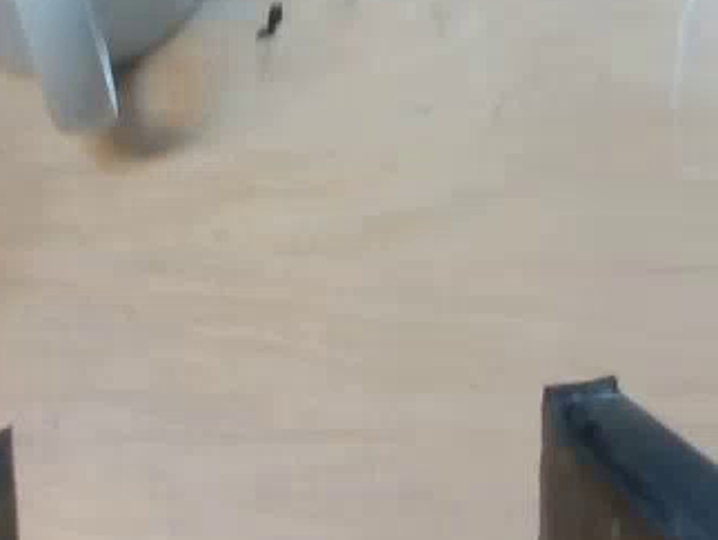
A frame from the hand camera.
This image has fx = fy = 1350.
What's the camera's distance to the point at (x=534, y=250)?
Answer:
It's roughly 33.6 cm from the lens.
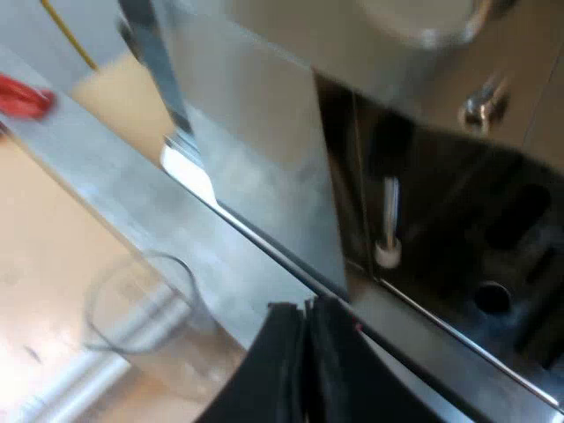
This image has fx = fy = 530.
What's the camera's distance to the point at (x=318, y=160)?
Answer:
It's roughly 21.7 cm from the lens.
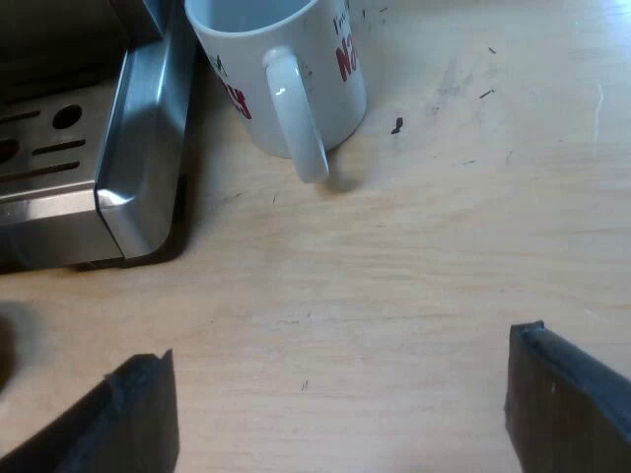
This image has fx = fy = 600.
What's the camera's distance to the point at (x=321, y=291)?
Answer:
It's roughly 31.9 cm from the lens.
